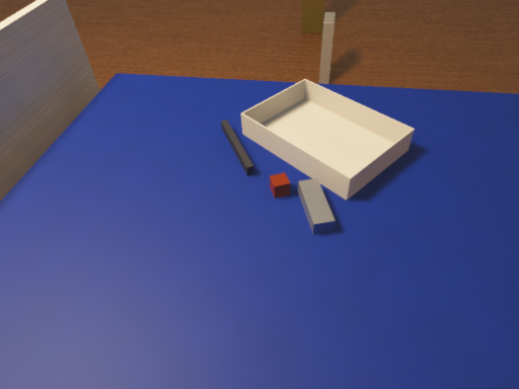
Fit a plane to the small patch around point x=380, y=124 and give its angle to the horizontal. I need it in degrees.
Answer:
~90°.
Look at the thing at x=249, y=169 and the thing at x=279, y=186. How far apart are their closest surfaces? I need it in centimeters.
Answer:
~3.7 cm.
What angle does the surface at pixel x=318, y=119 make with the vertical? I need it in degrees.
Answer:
~90°.
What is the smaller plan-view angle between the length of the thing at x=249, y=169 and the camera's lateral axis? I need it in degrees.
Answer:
~69°.
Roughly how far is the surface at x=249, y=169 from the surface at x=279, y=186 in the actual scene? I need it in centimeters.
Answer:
~6.3 cm.
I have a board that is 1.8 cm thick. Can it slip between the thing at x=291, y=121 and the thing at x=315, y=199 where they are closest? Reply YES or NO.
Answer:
NO.
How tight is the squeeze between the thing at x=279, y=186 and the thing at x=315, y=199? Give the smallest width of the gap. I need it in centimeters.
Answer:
~1.2 cm.
